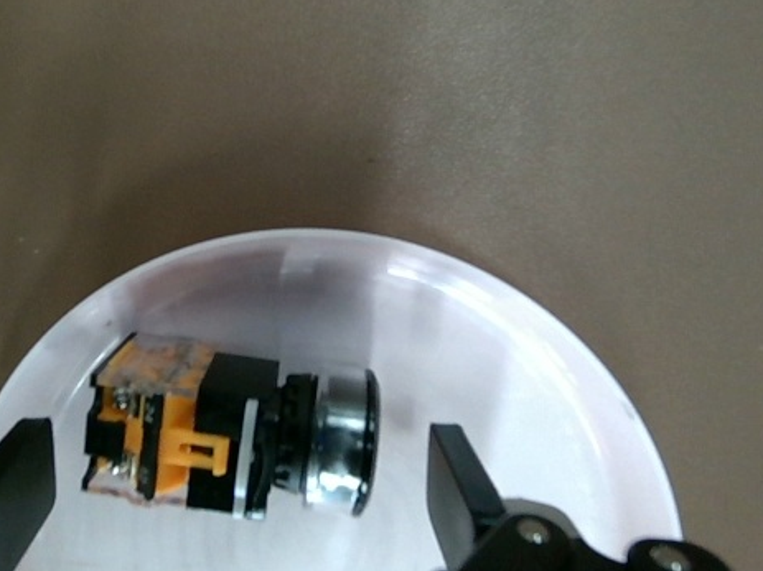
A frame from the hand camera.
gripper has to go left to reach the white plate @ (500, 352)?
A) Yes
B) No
B) No

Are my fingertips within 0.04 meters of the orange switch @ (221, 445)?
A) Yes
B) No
A) Yes

